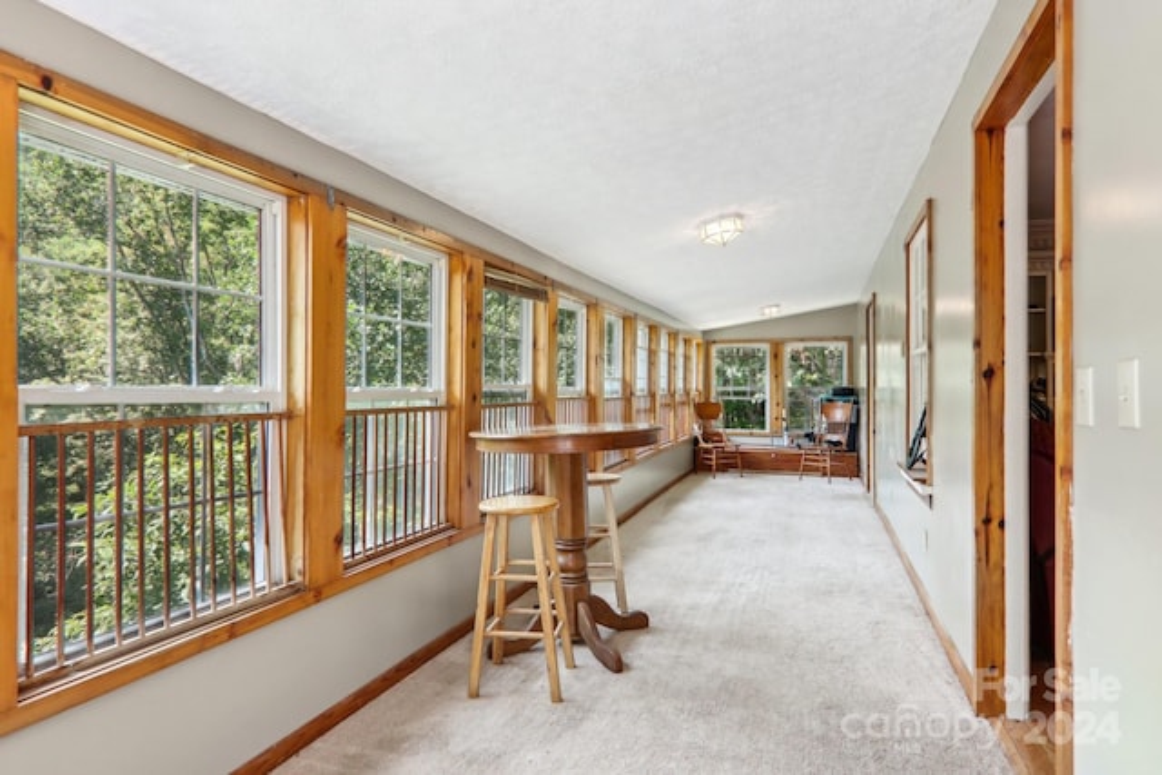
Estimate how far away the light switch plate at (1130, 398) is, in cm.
111.8
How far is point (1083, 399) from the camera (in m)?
1.308
